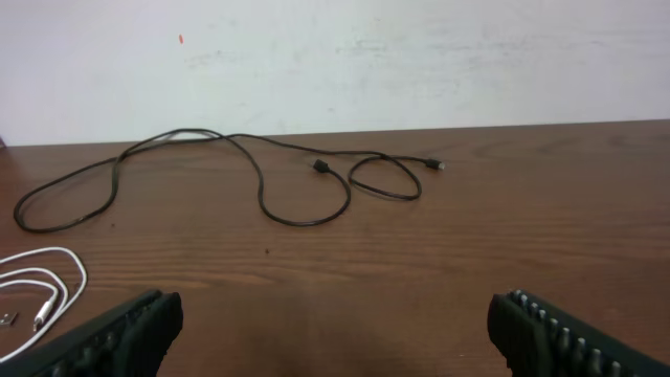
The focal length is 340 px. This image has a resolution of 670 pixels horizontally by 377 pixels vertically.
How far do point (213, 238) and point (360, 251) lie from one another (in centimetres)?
16.3

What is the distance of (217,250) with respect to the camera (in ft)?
1.17

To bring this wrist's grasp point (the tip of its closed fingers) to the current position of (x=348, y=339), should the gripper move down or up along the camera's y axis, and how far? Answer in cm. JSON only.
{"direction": "down", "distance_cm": 8.6}

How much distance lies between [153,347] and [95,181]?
1.660 feet

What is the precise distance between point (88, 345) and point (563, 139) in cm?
67.6

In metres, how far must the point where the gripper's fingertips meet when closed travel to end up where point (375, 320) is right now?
0.20

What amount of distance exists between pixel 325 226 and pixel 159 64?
394 millimetres

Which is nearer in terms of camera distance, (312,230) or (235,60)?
(312,230)

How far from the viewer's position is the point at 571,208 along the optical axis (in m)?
0.41

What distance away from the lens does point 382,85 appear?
57.6 cm

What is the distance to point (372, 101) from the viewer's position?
0.59 metres

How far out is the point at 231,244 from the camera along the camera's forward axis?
366 mm

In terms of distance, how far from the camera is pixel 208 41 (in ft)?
1.73

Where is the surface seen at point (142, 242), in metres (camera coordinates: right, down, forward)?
(-0.214, 0.059, 0.371)

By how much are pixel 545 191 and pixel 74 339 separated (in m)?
0.50

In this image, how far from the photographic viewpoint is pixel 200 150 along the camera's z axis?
1.842ft

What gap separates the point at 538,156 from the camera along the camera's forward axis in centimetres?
52.4

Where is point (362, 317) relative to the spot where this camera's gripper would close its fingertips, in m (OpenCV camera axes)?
(0.022, 0.075, 0.190)

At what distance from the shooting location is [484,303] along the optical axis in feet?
0.97

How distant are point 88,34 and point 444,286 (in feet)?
2.02

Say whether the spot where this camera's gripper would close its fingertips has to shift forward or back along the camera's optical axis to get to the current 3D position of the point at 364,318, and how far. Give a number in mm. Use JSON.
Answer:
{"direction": "forward", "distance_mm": 189}

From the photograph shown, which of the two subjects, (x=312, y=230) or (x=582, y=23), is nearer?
(x=312, y=230)

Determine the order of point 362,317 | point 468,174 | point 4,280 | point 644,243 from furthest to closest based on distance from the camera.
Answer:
point 468,174 → point 644,243 → point 4,280 → point 362,317

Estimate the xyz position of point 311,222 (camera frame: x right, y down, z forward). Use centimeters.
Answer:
(-3.0, 3.9, 39.2)

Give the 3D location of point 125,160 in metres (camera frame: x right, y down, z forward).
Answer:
(-0.338, -0.045, 0.538)

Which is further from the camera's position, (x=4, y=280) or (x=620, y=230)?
(x=620, y=230)

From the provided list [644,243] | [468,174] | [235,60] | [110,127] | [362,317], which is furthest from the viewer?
[110,127]
